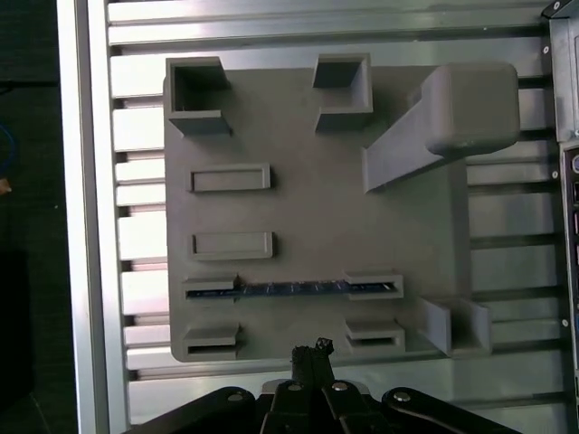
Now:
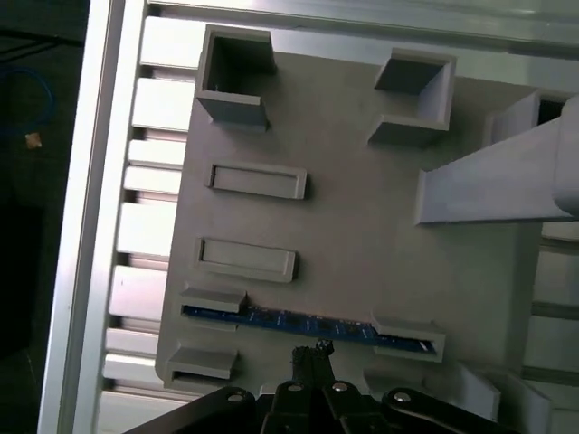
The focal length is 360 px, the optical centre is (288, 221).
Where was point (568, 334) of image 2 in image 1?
[503, 259]
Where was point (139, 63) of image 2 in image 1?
[112, 97]
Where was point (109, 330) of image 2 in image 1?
[125, 329]
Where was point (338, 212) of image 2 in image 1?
[301, 193]
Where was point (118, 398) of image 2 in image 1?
[144, 385]
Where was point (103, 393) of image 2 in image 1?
[130, 384]
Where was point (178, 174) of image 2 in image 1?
[162, 185]
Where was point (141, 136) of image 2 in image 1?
[124, 159]
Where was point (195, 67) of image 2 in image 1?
[160, 93]
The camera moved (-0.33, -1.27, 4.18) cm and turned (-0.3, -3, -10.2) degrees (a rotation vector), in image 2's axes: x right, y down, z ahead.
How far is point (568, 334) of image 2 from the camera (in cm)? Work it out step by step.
Match in image 1: (503, 259)
Lens distortion: small
With the camera's turn undone = (503, 259) rotated by (0.3, 3, 10.2) degrees = (519, 299)
Disparity in x = 519 - 568 = -49 px
Pixels from centre = 519 - 288 = 231 px
Depth = (focal length * move right - pixels from centre * move ahead) / disparity = (360 * (-0.33) - 231 * 4.18) / (-49) = (-118.8 - 965.58) / (-49) = -1084.38 / (-49) = 22.1 cm
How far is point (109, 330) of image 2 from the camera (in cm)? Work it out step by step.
Match in image 1: (125, 329)
Lens distortion: small
With the camera's turn undone = (125, 329) rotated by (0.3, 3, 10.2) degrees = (132, 296)
Disparity in y = 296 - 330 = -34 px
Pixels from centre = 296 - 221 = 75 px
Depth = (focal length * move down - pixels from centre * move ahead) / disparity = (360 * (-1.27) - 75 * 4.18) / (-34) = (-457.2 - 313.5) / (-34) = -770.7 / (-34) = 22.7 cm
